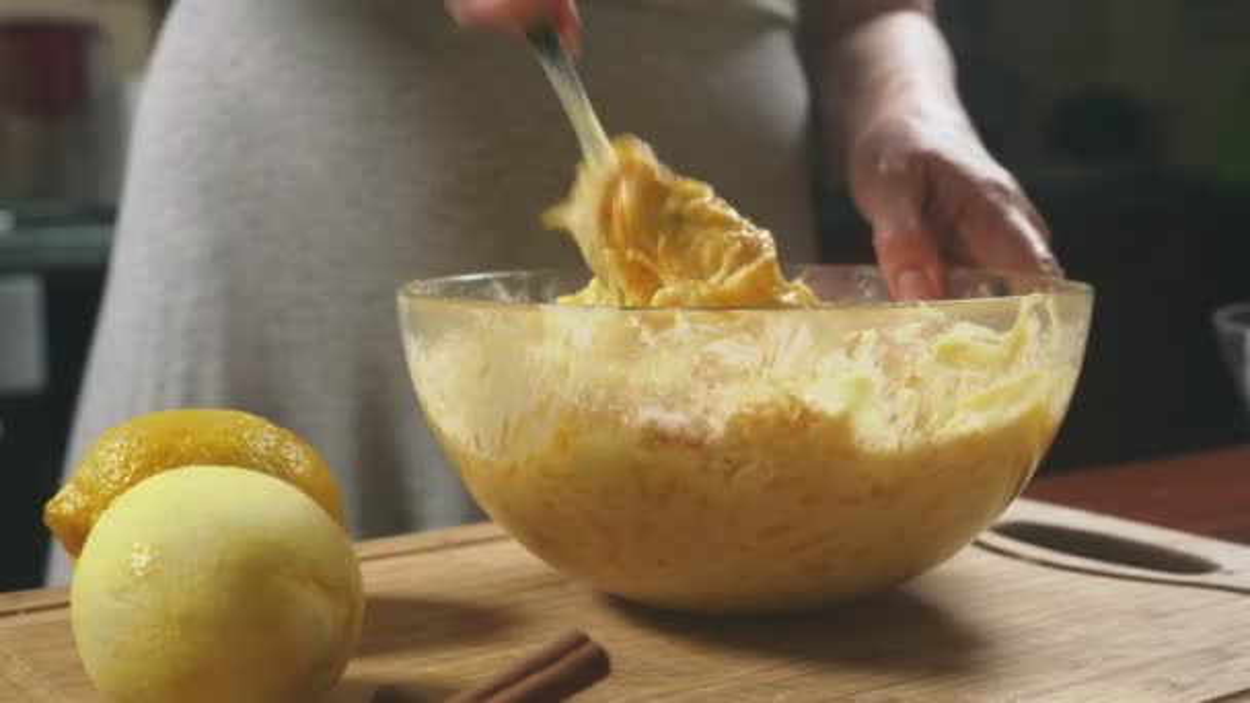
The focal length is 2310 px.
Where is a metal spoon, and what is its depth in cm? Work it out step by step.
Position in the image: (572, 95)
Endpoints: (537, 27), (607, 165)
Apparent span = sqrt((607 - 537)**2 + (165 - 27)**2) = 155 px
True span ~ 5.3 cm
Distance = focal length * true span / apparent span = 2310 * 5.3 / 155 = 79.0 cm
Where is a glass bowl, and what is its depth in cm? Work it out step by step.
Position in the image: (745, 426)
Endpoints: (436, 426), (1059, 420)
Apparent span = sqrt((1059 - 436)**2 + (426 - 420)**2) = 623 px
True span ~ 19.7 cm
Distance = focal length * true span / apparent span = 2310 * 19.7 / 623 = 73.0 cm
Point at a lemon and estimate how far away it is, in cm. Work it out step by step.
Position in the image: (181, 451)
Endpoints: (48, 502), (307, 445)
Apparent span = sqrt((307 - 48)**2 + (502 - 445)**2) = 265 px
True span ~ 8.5 cm
Distance = focal length * true span / apparent span = 2310 * 8.5 / 265 = 74.1 cm
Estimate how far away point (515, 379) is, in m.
0.741
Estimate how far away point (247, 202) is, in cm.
103.0
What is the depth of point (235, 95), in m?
1.030
